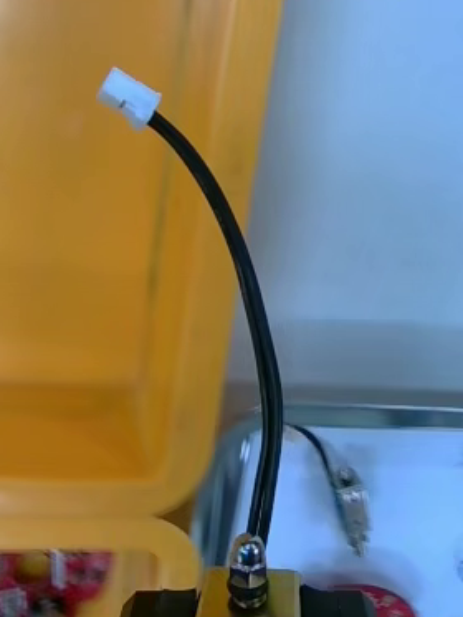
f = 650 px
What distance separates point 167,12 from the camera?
24.1 centimetres
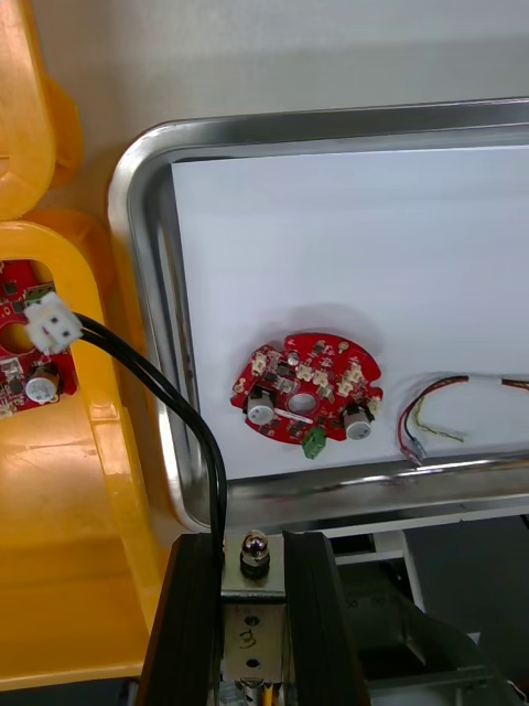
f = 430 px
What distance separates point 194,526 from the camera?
29.2 centimetres
